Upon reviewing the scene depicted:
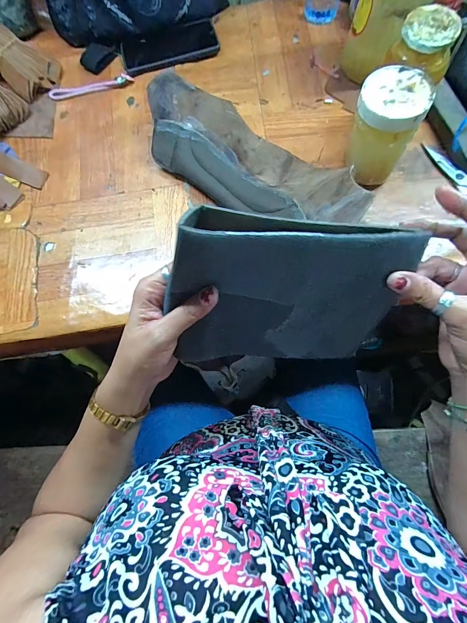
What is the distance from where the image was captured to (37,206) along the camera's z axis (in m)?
0.47

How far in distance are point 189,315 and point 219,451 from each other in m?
0.16

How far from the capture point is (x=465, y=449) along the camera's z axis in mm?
290

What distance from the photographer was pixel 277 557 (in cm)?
16.6

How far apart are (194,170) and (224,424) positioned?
13.82 inches

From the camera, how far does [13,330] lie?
0.42m

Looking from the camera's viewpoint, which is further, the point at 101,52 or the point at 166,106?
the point at 101,52

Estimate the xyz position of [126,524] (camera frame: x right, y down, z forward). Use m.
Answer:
(-0.075, 0.150, 0.224)

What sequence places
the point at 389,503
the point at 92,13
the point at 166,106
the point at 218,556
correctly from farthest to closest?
the point at 92,13, the point at 166,106, the point at 389,503, the point at 218,556

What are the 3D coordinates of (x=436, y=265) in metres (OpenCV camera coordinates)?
(0.175, -0.040, 0.275)

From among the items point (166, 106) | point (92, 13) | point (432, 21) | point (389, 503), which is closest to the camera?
point (389, 503)

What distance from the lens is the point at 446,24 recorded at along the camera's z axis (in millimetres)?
351

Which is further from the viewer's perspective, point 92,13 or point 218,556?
point 92,13

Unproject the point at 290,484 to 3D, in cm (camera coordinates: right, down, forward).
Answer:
(4.4, 13.6, 24.9)

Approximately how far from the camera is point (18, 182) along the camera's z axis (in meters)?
0.48

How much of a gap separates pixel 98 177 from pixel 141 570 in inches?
19.24

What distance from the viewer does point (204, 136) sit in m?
0.46

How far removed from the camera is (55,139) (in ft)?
1.70

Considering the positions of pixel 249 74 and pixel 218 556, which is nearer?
pixel 218 556

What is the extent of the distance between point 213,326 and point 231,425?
17.5 centimetres

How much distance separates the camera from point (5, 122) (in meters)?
0.50

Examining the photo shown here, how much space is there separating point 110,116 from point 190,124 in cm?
16.3

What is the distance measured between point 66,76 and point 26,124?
0.379ft
